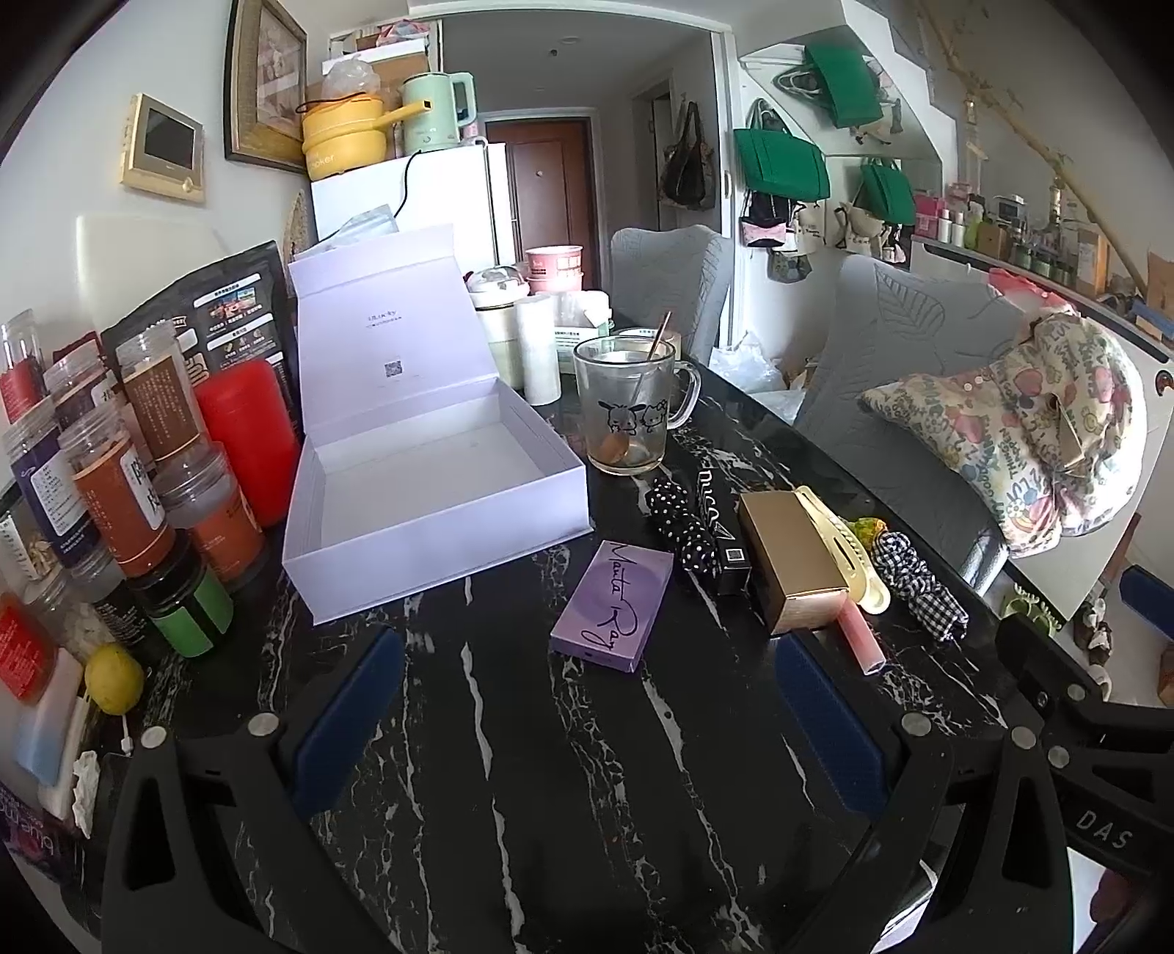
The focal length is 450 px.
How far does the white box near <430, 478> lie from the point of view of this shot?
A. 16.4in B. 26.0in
A. 16.4in
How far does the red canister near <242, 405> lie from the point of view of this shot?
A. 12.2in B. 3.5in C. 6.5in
A. 12.2in
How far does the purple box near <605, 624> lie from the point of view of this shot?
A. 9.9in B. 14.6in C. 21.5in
A. 9.9in
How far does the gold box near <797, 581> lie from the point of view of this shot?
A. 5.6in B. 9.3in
B. 9.3in
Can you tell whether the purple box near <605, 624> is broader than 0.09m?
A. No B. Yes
A. No
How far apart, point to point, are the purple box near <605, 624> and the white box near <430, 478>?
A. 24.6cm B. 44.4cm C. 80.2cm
A. 24.6cm
